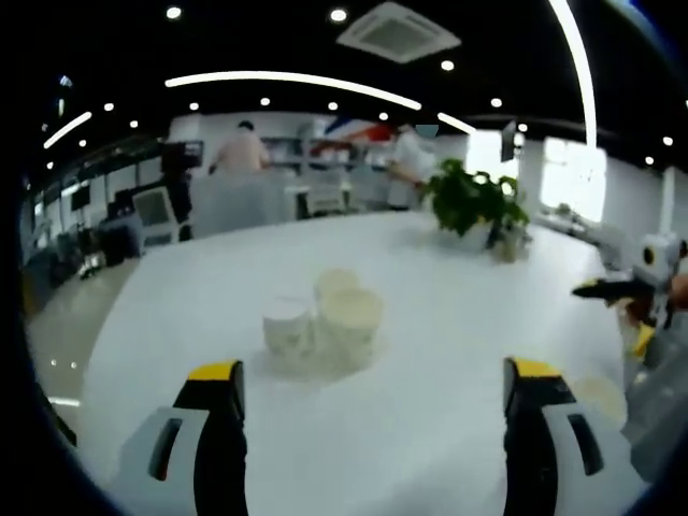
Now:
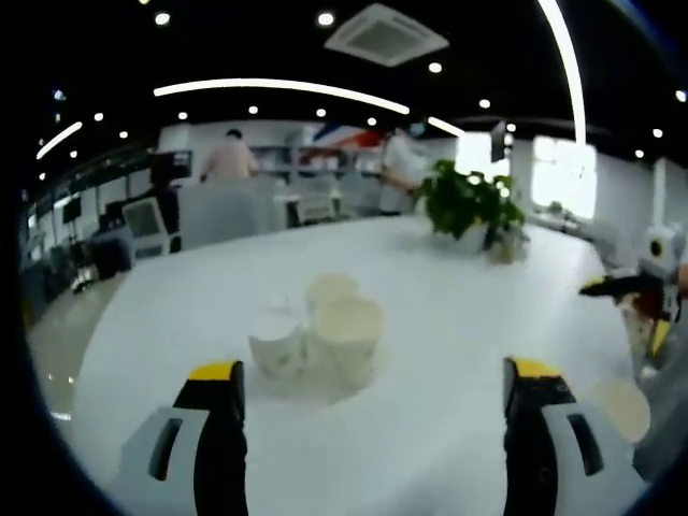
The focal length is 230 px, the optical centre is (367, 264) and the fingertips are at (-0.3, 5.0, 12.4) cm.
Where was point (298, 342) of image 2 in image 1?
[306, 327]
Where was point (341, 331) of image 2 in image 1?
[345, 318]
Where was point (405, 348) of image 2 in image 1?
[403, 339]
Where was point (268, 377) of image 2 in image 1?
[277, 356]
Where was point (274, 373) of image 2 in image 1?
[284, 352]
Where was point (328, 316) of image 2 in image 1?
[333, 305]
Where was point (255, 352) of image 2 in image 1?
[267, 333]
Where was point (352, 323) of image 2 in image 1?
[356, 311]
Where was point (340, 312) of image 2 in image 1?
[344, 302]
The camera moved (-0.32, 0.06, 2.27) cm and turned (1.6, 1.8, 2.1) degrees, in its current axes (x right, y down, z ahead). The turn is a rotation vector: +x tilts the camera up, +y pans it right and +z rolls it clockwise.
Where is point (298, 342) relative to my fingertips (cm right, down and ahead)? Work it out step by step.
Same point in image 1: (306, 327)
Lens distortion: small
Corrected for the turn = (306, 327) rotated by (-1.6, -1.8, -2.1) degrees = (300, 337)
Parallax in y = 337 - 342 = -5 px, too small to triangulate
Depth by eye ≈ 20.2 cm
Right of the camera ≈ -6.6 cm
Down from the camera ≈ 7.4 cm
From the fingertips = (right, down, depth) - fingertips = (-6.6, 7.4, 20.2) - (-0.3, 5.0, 12.4) = (-6.3, 2.4, 7.8) cm
Would the fingertips close on that exact spot? no
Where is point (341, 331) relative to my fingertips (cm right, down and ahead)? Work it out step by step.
Same point in image 1: (345, 318)
Lens distortion: small
Corrected for the turn = (345, 318) rotated by (-1.6, -1.8, -2.1) degrees = (340, 326)
Parallax in y = 326 - 331 = -5 px, too small to triangulate
Depth by eye ≈ 20.8 cm
Right of the camera ≈ -2.4 cm
Down from the camera ≈ 6.3 cm
From the fingertips = (right, down, depth) - fingertips = (-2.4, 6.3, 20.8) - (-0.3, 5.0, 12.4) = (-2.1, 1.3, 8.4) cm
Would the fingertips close on that exact spot? no
